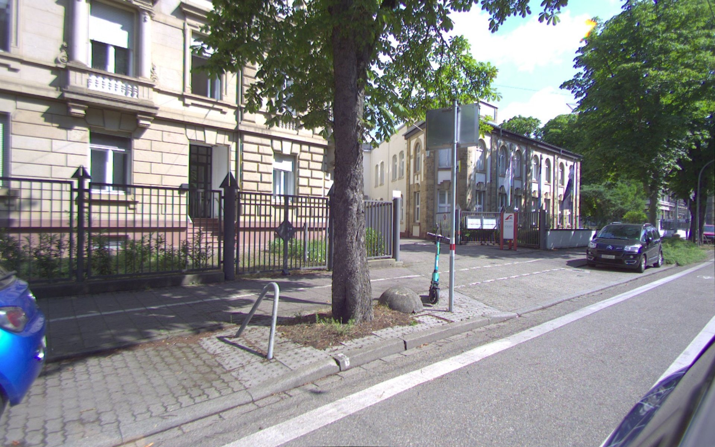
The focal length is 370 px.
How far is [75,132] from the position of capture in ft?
36.8

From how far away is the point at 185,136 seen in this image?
13257 mm

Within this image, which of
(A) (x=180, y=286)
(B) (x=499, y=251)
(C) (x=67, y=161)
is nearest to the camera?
(A) (x=180, y=286)

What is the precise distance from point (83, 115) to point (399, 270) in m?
10.4

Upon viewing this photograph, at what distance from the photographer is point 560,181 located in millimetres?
34497

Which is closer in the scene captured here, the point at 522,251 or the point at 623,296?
the point at 623,296

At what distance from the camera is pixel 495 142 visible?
26.7 meters

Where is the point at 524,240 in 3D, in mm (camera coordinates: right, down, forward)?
(9471, 1141, 20406)

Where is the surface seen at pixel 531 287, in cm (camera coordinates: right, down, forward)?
(432, 157, 893)

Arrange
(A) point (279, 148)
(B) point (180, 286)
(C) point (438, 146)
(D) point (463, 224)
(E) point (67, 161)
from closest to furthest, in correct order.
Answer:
(C) point (438, 146) → (B) point (180, 286) → (E) point (67, 161) → (A) point (279, 148) → (D) point (463, 224)

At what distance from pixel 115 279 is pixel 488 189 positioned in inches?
950

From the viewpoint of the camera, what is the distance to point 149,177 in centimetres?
1250

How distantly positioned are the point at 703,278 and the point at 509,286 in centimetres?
688

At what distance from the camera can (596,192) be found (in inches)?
1599

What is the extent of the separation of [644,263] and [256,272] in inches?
503

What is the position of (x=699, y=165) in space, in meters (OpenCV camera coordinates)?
(22.88, -3.41, 24.39)

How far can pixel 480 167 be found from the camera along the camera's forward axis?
2602 cm

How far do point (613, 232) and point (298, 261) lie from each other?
1251 centimetres

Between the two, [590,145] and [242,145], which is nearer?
[242,145]

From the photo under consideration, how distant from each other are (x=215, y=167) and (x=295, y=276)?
8803 mm

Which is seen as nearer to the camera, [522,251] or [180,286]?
[180,286]

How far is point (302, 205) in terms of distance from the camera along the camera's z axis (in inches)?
377

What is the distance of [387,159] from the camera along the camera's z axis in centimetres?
3481
